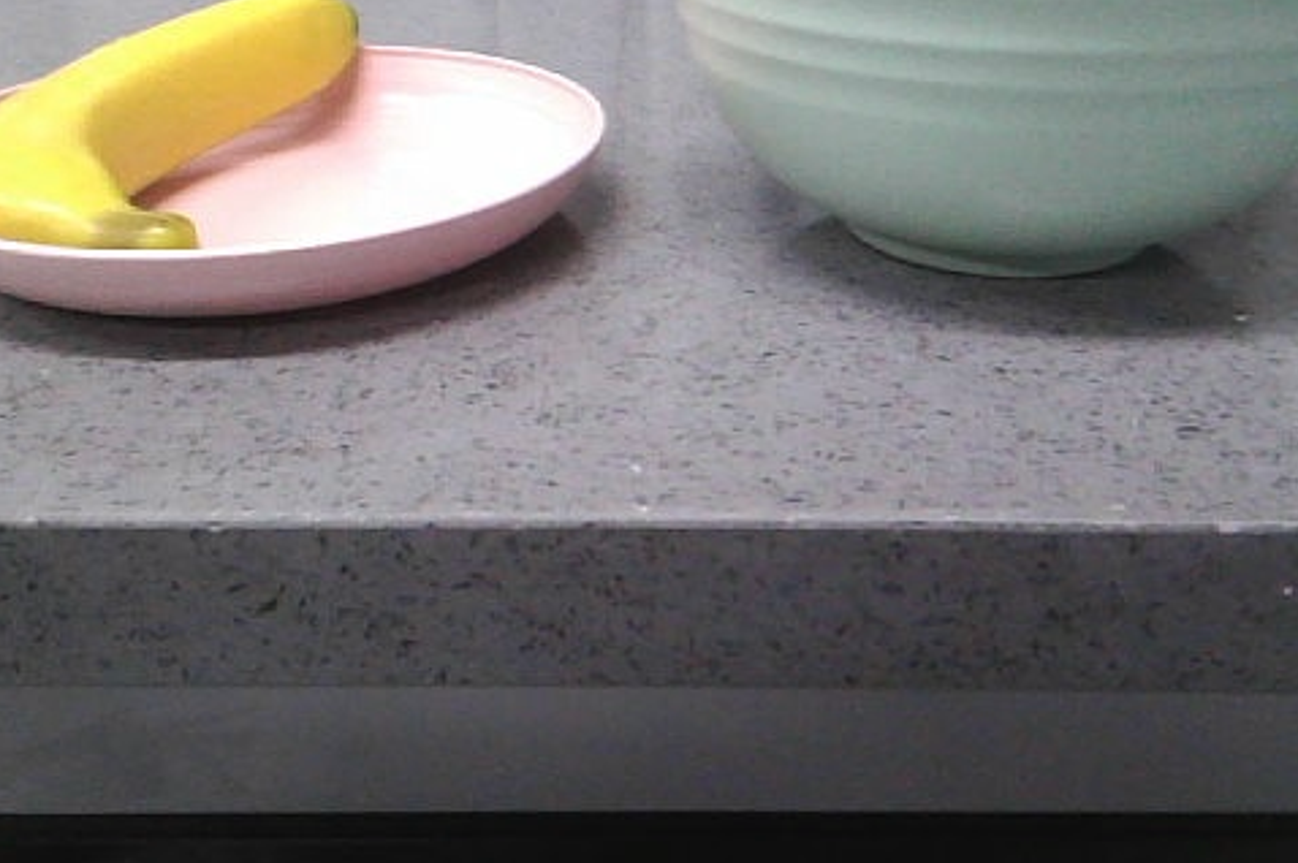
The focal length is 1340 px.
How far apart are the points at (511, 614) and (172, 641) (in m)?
0.067
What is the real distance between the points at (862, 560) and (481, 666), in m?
0.078
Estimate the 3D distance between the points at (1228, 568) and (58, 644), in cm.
22.7
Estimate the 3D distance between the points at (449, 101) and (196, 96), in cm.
9.3
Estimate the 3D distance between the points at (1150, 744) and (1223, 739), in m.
0.016
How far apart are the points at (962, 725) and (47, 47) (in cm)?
78.7
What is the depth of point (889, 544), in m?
0.251
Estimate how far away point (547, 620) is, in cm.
25.9
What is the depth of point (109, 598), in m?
0.258
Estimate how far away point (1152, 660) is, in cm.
26.2
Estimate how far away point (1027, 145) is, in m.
0.291
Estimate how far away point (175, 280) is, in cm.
29.8
